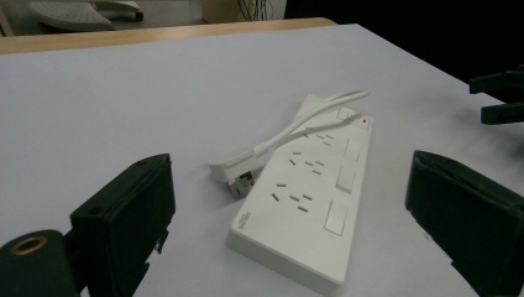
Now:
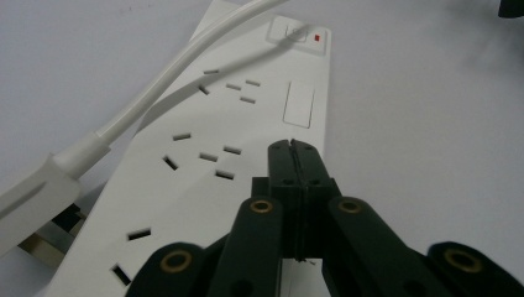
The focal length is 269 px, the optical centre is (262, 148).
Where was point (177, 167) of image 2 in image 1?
[295, 165]
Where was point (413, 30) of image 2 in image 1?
[427, 126]
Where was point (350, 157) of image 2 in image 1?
[378, 186]
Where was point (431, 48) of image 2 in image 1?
[438, 139]
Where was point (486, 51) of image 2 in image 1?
[478, 146]
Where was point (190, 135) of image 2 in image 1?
[301, 153]
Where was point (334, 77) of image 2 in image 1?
[372, 144]
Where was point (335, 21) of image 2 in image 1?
[375, 114]
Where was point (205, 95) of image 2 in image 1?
[306, 138]
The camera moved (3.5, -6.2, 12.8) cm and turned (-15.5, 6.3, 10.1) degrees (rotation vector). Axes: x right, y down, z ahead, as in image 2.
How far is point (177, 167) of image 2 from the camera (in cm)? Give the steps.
Same point in image 1: (295, 165)
Lens distortion: small
Without the rotation = (295, 165) rotated by (15.5, -6.3, -10.1) degrees = (262, 88)
Disparity in x = 262 - 177 = 85 px
Pixels from centre = 262 - 262 = 0 px
Depth = (focal length × move right - pixels from centre × move ahead) / disparity = (269 × 3.5 - 0 × 12.8) / 85 = (941.5 - 0) / 85 = 941.5 / 85 = 11.1 cm
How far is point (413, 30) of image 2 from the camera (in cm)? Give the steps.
Same point in image 1: (427, 126)
Lens distortion: small
Without the rotation = (427, 126) rotated by (15.5, -6.3, -10.1) degrees = (386, 26)
Disparity in x = 386 - 413 = -27 px
Pixels from centre = 386 - 262 = 124 px
Depth = (focal length × move right - pixels from centre × move ahead) / disparity = (269 × 3.5 - 124 × 12.8) / (-27) = (941.5 - 1587.2) / (-27) = -645.7 / (-27) = 23.9 cm
